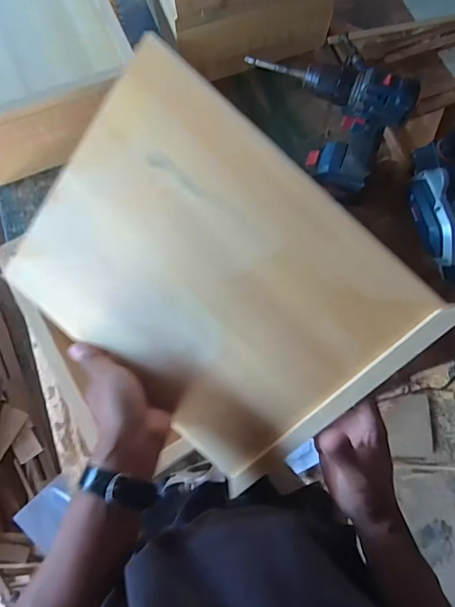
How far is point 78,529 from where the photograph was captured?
342 millimetres

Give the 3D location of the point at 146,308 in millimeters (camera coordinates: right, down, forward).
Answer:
(-82, 5, 428)

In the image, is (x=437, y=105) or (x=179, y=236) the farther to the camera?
(x=437, y=105)

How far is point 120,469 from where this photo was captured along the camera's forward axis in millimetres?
363

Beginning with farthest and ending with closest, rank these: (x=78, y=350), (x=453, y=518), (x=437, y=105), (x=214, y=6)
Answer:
(x=453, y=518)
(x=437, y=105)
(x=214, y=6)
(x=78, y=350)

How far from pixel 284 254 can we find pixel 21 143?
549 mm

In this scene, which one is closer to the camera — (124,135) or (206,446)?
(124,135)

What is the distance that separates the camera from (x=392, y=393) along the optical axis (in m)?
1.45

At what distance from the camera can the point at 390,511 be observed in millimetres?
386

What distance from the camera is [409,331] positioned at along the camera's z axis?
36.4 cm

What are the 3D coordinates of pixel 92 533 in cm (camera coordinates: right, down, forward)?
(-11.0, 18.6, 34.3)

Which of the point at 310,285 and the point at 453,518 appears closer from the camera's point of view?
the point at 310,285

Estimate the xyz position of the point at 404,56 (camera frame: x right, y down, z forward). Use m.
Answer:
(0.355, -0.496, 0.848)

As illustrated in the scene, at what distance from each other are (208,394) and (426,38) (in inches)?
33.94

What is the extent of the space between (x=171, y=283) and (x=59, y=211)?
0.13m

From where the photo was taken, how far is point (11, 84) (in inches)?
25.92

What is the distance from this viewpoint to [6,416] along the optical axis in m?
1.37

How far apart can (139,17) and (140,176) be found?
0.71 metres

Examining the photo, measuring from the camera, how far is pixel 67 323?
44.9 centimetres

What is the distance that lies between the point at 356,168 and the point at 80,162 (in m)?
0.46

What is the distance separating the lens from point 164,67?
1.121ft

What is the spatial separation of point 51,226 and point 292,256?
0.792 ft

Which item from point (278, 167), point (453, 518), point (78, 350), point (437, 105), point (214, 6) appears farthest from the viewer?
point (453, 518)
